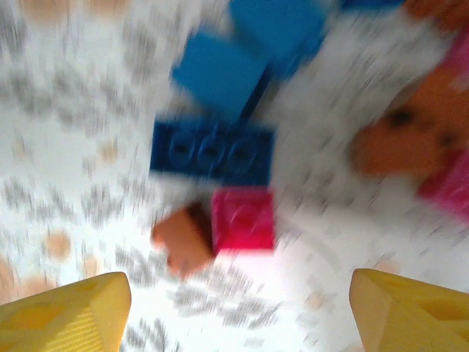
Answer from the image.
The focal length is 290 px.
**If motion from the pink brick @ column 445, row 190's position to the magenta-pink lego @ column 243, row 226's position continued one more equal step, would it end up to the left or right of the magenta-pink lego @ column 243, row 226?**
left

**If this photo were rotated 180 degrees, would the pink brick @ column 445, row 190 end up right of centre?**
no

